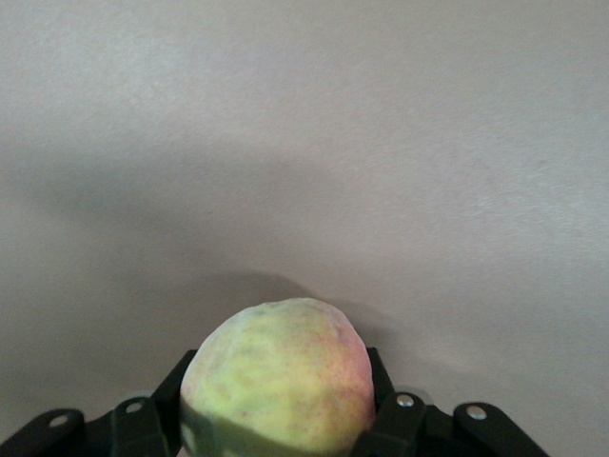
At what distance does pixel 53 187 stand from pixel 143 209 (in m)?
0.048

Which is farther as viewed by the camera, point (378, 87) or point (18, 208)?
point (18, 208)

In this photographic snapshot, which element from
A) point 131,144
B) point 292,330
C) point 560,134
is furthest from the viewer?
point 131,144

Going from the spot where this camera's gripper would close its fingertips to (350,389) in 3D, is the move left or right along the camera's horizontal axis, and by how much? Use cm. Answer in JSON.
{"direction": "right", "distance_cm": 2.4}

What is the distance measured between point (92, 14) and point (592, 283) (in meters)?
0.254

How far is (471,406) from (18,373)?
0.714 ft

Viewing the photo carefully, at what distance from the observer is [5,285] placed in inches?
7.41

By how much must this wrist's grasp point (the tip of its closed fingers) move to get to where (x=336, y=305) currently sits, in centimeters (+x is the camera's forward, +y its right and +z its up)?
(0.6, 2.4, 2.5)

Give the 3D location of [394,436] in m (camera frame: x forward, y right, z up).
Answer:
(0.090, 0.022, -0.051)

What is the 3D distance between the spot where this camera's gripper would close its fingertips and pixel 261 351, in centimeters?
5.0

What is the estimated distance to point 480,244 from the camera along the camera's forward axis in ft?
0.528

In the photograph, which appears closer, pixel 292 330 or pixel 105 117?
pixel 292 330

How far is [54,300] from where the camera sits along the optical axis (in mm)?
185

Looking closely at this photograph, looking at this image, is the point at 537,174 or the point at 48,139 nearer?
the point at 537,174

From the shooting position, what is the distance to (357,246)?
0.545ft

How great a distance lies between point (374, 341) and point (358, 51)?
0.129 metres

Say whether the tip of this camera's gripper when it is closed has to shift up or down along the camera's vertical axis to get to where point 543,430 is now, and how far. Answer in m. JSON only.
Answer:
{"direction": "down", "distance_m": 0.032}

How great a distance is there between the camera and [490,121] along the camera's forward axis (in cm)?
15.5

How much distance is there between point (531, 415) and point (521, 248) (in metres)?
0.078

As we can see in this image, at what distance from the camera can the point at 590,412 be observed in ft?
0.536

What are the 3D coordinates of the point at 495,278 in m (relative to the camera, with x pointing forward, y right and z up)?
(0.162, 0.083, -0.021)

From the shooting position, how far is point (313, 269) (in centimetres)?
17.0

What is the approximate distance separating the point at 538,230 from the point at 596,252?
0.026 meters

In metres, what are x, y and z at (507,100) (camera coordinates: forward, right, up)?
(0.154, 0.084, 0.055)

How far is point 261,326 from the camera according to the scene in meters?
0.127

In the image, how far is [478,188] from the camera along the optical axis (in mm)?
159

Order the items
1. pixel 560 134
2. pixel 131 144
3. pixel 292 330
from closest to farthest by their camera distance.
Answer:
1. pixel 292 330
2. pixel 560 134
3. pixel 131 144
